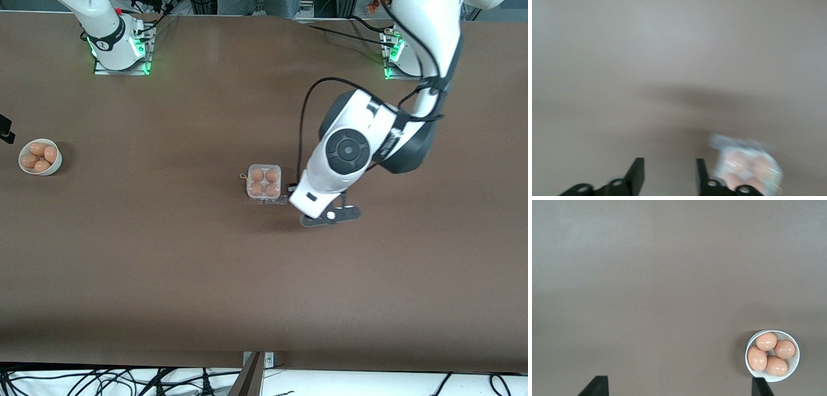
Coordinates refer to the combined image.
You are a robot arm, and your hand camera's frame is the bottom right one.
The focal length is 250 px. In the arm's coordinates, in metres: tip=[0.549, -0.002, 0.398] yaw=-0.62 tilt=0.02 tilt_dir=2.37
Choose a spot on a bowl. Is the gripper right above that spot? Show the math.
Bowl: pixel (773, 356)
Spot straight below the gripper: (695, 300)
Offset right in the image ≈ 0.173 m
Offset up in the image ≈ -0.126 m
Image right, in the arm's axes = (cos(yaw), sin(yaw)) = (cos(-0.62), sin(-0.62)) = (0.814, -0.581)
Image up, in the arm's axes = (-sin(yaw), cos(yaw)) = (0.581, 0.814)
Move = offset right × image right + offset up × image up = 0.173 × (0.814, -0.581) + (-0.126) × (0.581, 0.814) = (0.068, -0.203) m
Goal = tip + move = (0.549, -0.002) + (0.068, -0.203) = (0.617, -0.205) m
Length of the move = √(0.068² + (-0.203)²) = 0.214 m
Lined up (within 0.02 m)? 0.214 ≥ 0.02, so no
